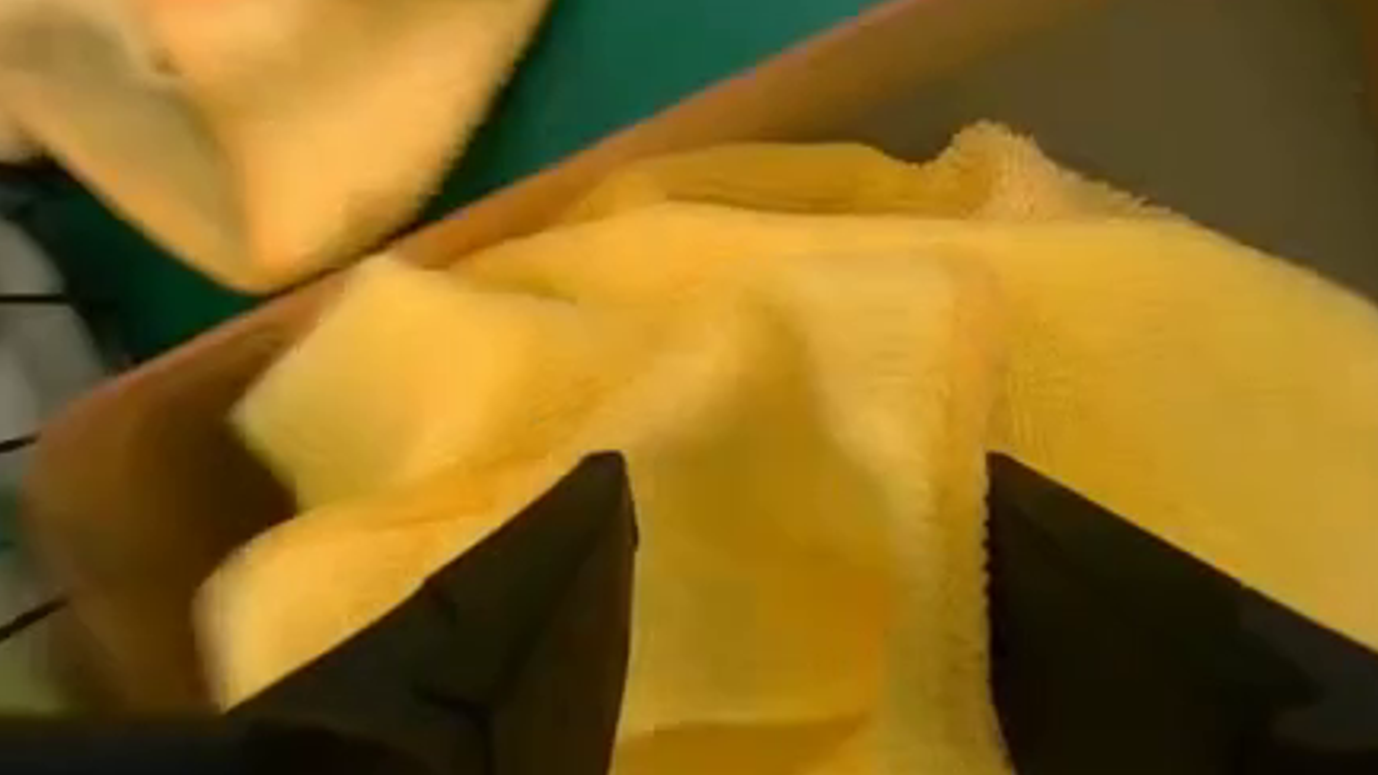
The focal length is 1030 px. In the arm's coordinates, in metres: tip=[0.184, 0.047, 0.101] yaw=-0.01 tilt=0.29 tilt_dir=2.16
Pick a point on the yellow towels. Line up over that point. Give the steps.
Yellow towels: pixel (961, 400)
Going straight down, the gripper lands at: (801, 504)
Gap right in the image: about 0.017 m
Gap up in the image: about 0.011 m
Image right, in the arm's axes = (cos(yaw), sin(yaw)) = (cos(-0.01), sin(-0.01)) = (1.000, -0.010)
Image up, in the arm's axes = (-sin(yaw), cos(yaw)) = (0.010, 1.000)
Move = gap right * image right + gap up * image up = 0.017 * (1.000, -0.010) + 0.011 * (0.010, 1.000) = (0.017, 0.011) m
Target = tip + move = (0.184, 0.047) + (0.017, 0.011) = (0.201, 0.058) m
Length of the move = sqrt(0.017^2 + 0.011^2) = 0.02025 m
Lined up to begin with (within 0.02 m)? 0.02025 >= 0.02, so no
